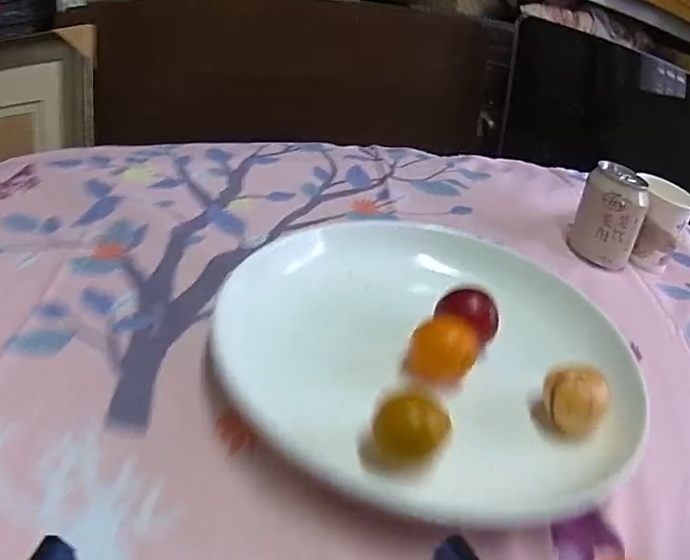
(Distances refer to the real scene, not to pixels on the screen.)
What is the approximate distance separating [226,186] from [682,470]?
0.437 metres

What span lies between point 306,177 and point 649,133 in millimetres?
1019

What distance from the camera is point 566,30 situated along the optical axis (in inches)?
40.19

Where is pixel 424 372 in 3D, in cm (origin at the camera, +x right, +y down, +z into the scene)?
(4.3, 4.8, 29.1)

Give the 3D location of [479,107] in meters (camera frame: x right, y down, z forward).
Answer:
(0.308, -0.396, 1.180)

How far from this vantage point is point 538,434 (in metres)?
0.285

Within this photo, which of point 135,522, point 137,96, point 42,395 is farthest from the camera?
point 137,96

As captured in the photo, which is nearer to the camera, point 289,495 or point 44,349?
point 289,495

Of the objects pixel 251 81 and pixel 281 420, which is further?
pixel 251 81

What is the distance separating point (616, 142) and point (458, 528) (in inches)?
46.27

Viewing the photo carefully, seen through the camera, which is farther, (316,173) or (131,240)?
(316,173)

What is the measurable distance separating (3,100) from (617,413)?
117.5cm

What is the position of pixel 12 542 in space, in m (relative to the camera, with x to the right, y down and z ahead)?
(-0.141, 0.108, 0.183)

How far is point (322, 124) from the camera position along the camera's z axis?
3.765 feet

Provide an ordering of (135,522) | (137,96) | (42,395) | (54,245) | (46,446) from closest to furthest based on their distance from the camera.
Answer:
(135,522)
(46,446)
(42,395)
(54,245)
(137,96)

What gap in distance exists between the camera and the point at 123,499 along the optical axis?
21.8 cm

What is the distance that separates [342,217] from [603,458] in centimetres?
29.9

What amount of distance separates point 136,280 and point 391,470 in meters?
0.222

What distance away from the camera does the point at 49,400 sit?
10.17 inches

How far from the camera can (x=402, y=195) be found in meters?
0.530

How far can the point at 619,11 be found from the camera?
1.122m

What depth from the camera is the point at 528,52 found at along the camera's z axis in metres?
1.042

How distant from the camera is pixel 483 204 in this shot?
54.8 cm
